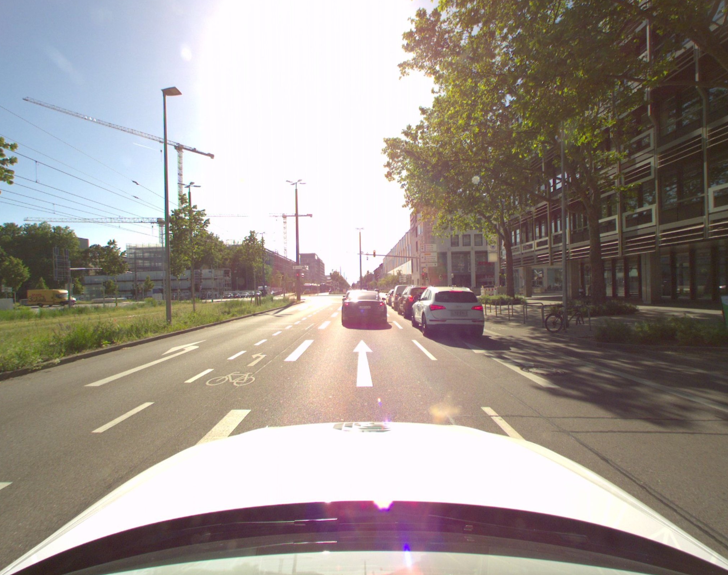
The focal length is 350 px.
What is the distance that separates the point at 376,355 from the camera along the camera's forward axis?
25.6ft

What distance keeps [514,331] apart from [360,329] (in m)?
5.53

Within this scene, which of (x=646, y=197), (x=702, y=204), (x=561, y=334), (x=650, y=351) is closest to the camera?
(x=650, y=351)

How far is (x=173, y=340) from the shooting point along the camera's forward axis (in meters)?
10.2

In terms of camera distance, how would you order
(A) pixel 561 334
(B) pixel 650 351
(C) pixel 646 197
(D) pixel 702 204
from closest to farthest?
(B) pixel 650 351
(A) pixel 561 334
(D) pixel 702 204
(C) pixel 646 197

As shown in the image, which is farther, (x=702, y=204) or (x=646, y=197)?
(x=646, y=197)

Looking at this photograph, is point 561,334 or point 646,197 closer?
point 561,334

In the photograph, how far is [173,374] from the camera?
6.17 m

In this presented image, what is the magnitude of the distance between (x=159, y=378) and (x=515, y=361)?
6806 millimetres

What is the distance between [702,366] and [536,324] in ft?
23.6

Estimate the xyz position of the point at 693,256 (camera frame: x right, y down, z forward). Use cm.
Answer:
(1960, -182, 2117)

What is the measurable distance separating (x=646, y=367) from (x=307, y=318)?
1358 centimetres

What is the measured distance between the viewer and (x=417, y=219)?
30028 mm

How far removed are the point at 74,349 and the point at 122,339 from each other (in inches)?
54.1

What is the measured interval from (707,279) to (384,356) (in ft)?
78.9

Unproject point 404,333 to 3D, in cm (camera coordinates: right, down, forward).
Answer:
(135, 156, 1192)

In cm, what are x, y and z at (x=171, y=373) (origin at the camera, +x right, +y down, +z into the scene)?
(-351, 154, 619)

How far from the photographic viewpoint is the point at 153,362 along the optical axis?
23.2 ft

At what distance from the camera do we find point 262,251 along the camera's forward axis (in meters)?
26.4

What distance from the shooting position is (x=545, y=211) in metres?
31.2

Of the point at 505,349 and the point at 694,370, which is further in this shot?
the point at 505,349

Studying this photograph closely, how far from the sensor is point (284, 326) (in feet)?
45.8

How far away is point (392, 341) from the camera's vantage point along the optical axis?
9860 mm
